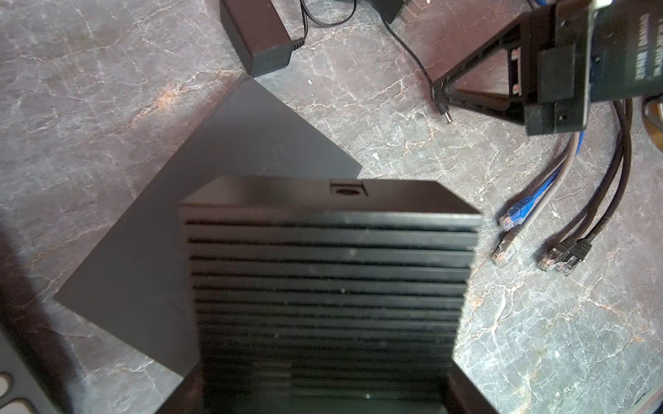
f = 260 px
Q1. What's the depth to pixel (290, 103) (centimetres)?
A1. 21.1 centimetres

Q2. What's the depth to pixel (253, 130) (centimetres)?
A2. 17.1 centimetres

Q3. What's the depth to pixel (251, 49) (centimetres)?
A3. 17.9 centimetres

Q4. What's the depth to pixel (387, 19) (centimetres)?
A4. 25.5 centimetres

